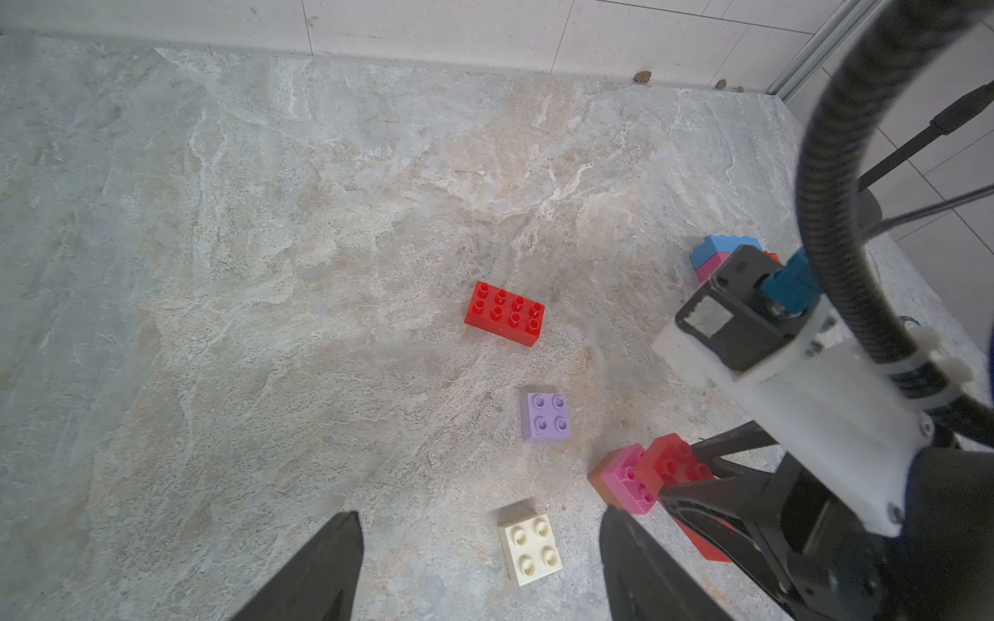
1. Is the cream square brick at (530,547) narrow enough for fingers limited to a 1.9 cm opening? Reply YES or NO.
NO.
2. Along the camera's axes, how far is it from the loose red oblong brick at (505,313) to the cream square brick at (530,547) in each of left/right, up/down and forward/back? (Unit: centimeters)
Right by 1.3 cm, down by 14.3 cm, back by 6.0 cm.
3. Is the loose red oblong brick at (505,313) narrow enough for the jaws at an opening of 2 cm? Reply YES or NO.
NO.
